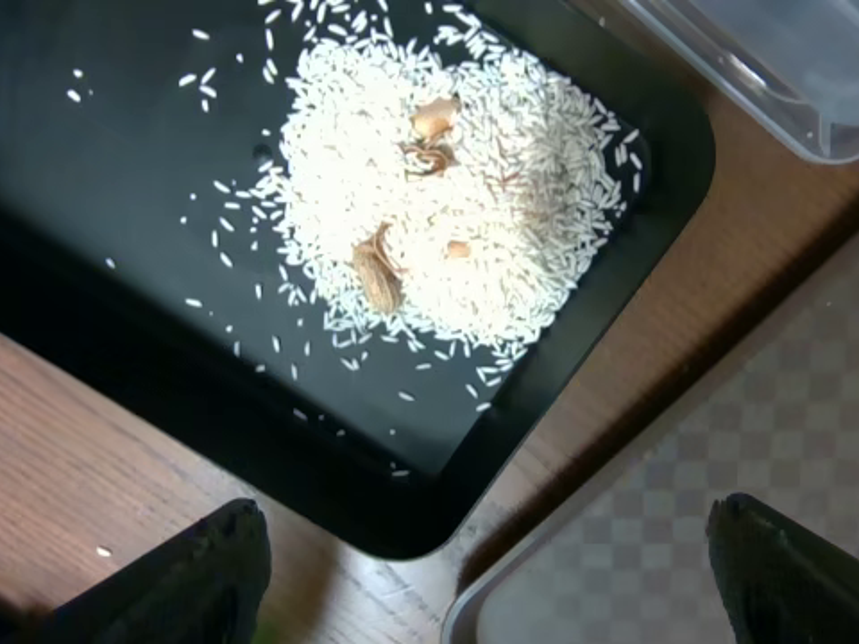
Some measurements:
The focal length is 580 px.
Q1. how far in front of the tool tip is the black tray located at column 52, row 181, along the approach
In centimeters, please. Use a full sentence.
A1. Projected onto the approach axis, the distance from the fingertips to the black tray located at column 52, row 181 comes to 15.5 cm.

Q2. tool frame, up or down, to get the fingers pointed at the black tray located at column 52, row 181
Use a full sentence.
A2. To aim directly at the black tray located at column 52, row 181, the end effector must shift, in its own frame, up.

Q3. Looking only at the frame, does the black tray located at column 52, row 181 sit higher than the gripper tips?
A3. Yes.

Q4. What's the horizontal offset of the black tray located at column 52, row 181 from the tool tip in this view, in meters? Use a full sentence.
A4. Centering the tool tip on the black tray located at column 52, row 181 calls for a sideways translation of 0.168 m to the left.

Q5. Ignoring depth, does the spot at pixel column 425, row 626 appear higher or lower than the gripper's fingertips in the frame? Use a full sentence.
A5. In the frame, the spot at pixel column 425, row 626 appears lower than the gripper's fingertips.

